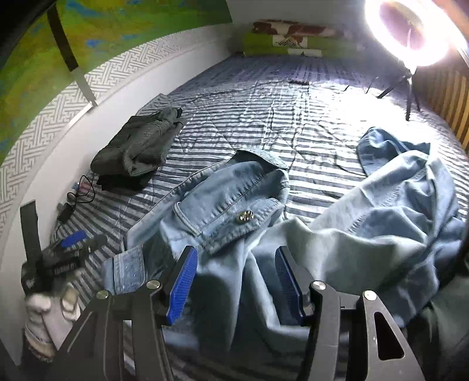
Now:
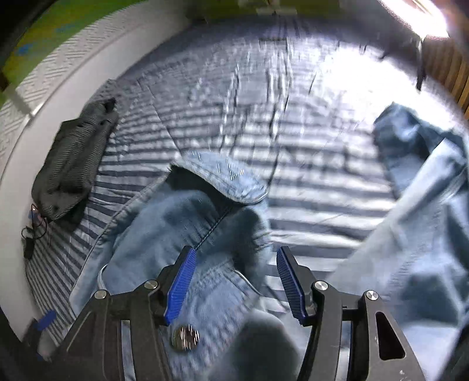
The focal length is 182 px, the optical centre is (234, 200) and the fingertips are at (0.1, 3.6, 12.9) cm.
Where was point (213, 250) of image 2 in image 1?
[258, 189]
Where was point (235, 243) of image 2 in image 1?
[271, 185]
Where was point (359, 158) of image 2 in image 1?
[344, 160]
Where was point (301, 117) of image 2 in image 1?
[311, 136]
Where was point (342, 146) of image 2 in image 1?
[334, 153]
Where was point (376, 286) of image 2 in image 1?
[349, 220]
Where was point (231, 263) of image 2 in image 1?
[267, 196]
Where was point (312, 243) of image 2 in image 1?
[312, 198]
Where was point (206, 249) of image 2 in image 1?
[254, 189]
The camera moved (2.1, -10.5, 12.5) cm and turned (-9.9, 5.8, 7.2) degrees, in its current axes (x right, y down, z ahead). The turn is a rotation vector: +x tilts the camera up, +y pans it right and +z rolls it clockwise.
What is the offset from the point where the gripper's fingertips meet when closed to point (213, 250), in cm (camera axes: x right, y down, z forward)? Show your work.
In image 1: (258, 189)
Lens distortion: small
With the camera's turn undone = (258, 189) rotated by (9.9, -5.8, -7.2) degrees = (236, 155)
Shift in y = 155 - 250 = -95 px
Pixels from centre = 155 - 200 = -45 px
Depth = (focal length * move down - pixels from centre * move ahead) / shift = (182 * (-10.5) - (-45) * 12.5) / (-95) = (-1911 - (-562.5)) / (-95) = -1348.5 / (-95) = 14.2 cm
Right of the camera: about -1.7 cm
Down from the camera: about 4.1 cm
From the fingertips = (right, down, depth) - fingertips = (-1.7, 4.1, 14.2) - (0.1, 3.6, 12.9) = (-1.8, 0.5, 1.3) cm
Between the fingers? maybe
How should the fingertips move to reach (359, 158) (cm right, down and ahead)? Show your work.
In image 1: (344, 160)
Lens distortion: too large to triangulate
Estimated depth: about 17.3 cm
Right of the camera: about 14.8 cm
Down from the camera: about -4.9 cm
From the fingertips = (right, down, depth) - fingertips = (14.8, -4.9, 17.3) - (0.1, 3.6, 12.9) = (14.7, -8.5, 4.4) cm
Between the fingers? no
